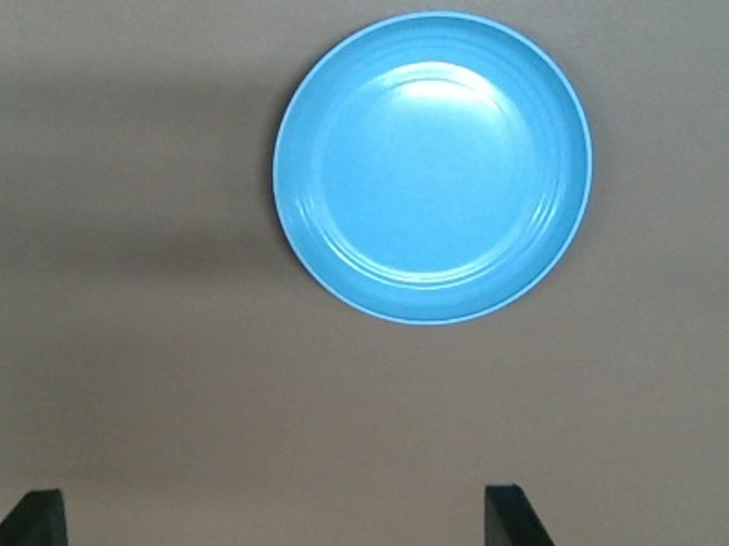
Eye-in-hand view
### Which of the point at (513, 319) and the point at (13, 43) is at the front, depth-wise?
Going with the point at (13, 43).

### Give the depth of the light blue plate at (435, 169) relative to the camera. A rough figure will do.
Approximately 46 centimetres.

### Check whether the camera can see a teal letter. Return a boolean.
false

